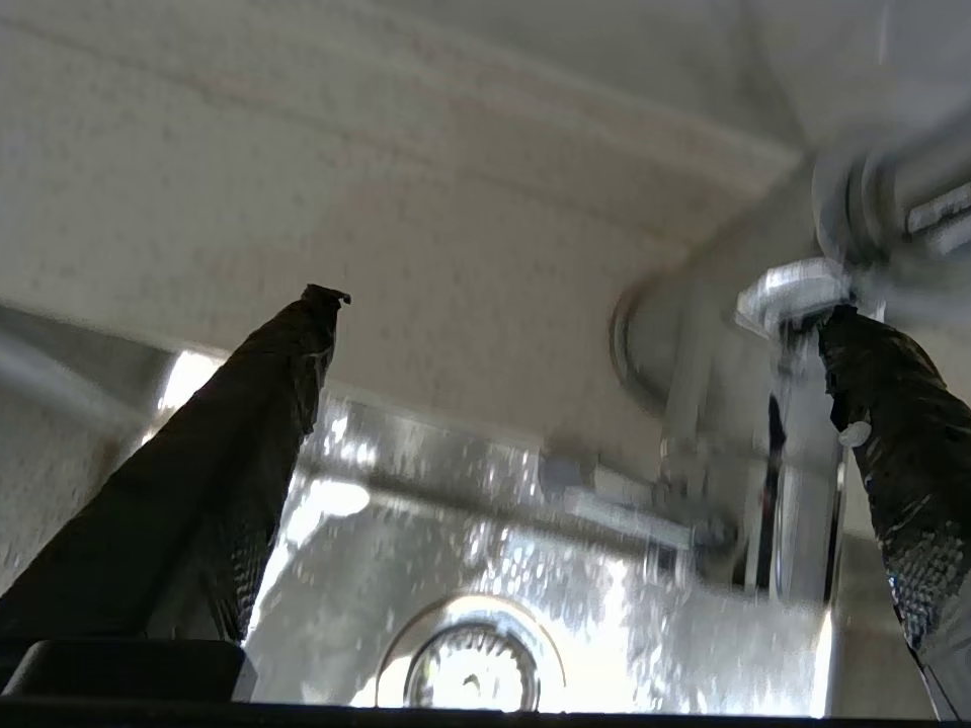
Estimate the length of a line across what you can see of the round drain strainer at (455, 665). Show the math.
Physical size ≈ 7.3 cm
Edges: (411, 664), (535, 668)
Size in the image = sqrt((535 - 411)^2 + (668 - 664)^2) = 124 px
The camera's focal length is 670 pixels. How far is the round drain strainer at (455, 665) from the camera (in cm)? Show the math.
Distance from the camera = focal length * physical size / size in the image = 670 * 7.3 / 124 = 39.4 cm
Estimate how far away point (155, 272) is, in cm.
20.2
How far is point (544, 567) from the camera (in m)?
0.407
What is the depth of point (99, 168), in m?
0.203
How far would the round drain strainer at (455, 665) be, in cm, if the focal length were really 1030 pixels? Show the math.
Distance from the camera = focal length * physical size / size in the image = 1030 * 7.3 / 124 = 60.6 cm
